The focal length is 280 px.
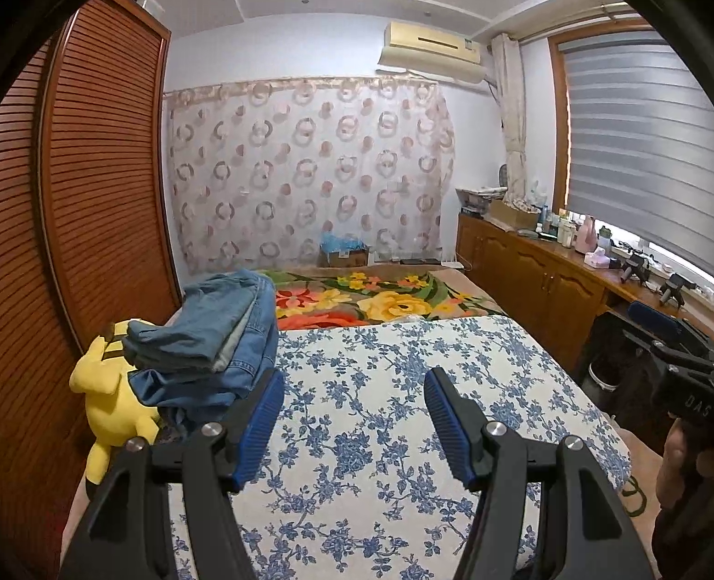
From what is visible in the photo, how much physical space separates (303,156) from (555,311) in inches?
77.16

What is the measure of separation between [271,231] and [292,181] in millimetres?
418

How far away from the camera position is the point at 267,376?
0.330ft

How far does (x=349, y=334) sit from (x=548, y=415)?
386 mm

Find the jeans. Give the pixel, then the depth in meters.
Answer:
(211, 344), 0.291 meters

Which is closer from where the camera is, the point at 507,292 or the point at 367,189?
the point at 507,292

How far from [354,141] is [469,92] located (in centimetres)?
113.7

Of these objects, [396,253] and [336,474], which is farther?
[396,253]

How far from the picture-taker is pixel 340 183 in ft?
6.676

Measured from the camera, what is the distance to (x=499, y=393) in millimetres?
379

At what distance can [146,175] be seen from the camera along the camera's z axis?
0.874m

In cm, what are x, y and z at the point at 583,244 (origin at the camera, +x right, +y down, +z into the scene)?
(132.3, -28.2, 124.2)

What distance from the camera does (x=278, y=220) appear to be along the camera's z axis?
2.059m

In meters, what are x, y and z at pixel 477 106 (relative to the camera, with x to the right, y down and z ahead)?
(1.034, -1.587, 1.887)

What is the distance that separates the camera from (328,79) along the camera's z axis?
1667 millimetres

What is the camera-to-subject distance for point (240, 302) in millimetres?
399

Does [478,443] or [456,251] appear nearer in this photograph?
[478,443]

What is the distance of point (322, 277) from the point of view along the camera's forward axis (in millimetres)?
1490
